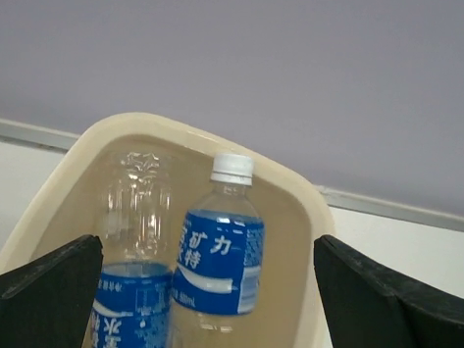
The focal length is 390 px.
<question>For avoiding the white cap located at (232, 168), which lateral direction is correct for the gripper?</question>
<answer>left</answer>
<question>Image-space vertical direction of the blue-labelled bottle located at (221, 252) relative to the white cap located at (232, 168): up or down?</question>
<answer>down</answer>
